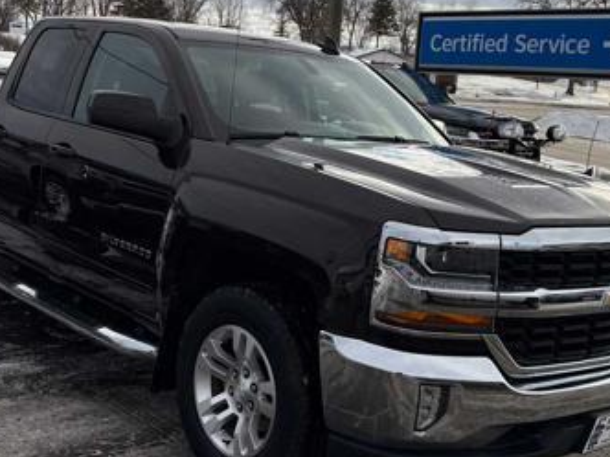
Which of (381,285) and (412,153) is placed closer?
(381,285)

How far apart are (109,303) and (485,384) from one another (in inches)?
80.0

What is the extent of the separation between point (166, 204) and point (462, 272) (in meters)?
1.42

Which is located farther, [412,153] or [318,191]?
[412,153]

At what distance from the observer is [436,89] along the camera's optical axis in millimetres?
16288

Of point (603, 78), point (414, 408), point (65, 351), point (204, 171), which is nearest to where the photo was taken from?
point (414, 408)

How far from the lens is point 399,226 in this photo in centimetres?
292

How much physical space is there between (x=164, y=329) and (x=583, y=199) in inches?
71.9

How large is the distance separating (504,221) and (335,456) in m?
0.99

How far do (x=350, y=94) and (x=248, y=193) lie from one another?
1.44m

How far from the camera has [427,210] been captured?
2960 mm

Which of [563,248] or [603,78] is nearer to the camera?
[563,248]

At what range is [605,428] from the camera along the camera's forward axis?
10.9 feet

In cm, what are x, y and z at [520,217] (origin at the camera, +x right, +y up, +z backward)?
(75, 4, -305)

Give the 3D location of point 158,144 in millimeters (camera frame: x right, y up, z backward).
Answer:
(-648, 375, -3801)

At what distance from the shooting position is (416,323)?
9.54ft

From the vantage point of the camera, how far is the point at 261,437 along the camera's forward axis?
3.36m

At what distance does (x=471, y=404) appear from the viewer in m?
2.91

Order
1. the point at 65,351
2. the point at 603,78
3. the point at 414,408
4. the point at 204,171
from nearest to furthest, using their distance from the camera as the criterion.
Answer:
the point at 414,408
the point at 204,171
the point at 65,351
the point at 603,78

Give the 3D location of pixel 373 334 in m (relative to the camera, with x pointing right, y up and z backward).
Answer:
(0.23, -0.36, -2.93)

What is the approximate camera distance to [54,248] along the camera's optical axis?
14.7ft

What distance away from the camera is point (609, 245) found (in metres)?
3.22

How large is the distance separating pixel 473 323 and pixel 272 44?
2340 mm
